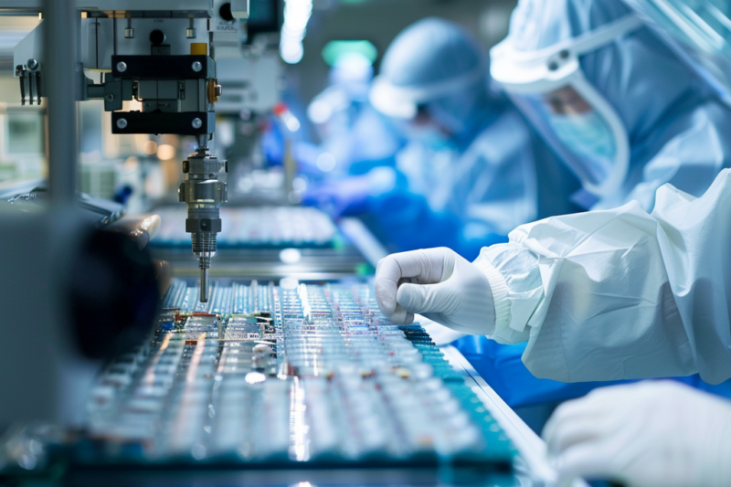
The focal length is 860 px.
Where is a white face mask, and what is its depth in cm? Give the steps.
Location: (587, 140)
Edges: (553, 113), (612, 164)
Span in pixels = √((612 − 553)² + (164 − 113)²) = 78 px
Actual span ≈ 11.2 cm
Distance from the camera = focal length × actual span / span in pixels = 860 × 11.2 / 78 = 123.5 cm
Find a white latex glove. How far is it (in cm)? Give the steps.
Location: (435, 290)
Edges: (376, 273), (493, 307)
Span in pixels = √((493 − 376)² + (307 − 273)²) = 122 px
Actual span ≈ 12.1 cm
Distance from the camera = focal length × actual span / span in pixels = 860 × 12.1 / 122 = 85.3 cm
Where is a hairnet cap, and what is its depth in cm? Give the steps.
Location: (425, 67)
Edges: (371, 102), (471, 37)
Span in pixels = √((471 − 371)² + (102 − 37)²) = 119 px
Actual span ≈ 26.4 cm
Distance from the camera = focal length × actual span / span in pixels = 860 × 26.4 / 119 = 190.8 cm
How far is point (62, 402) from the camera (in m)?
0.60
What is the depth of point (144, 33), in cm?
79.9
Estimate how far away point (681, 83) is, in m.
1.12
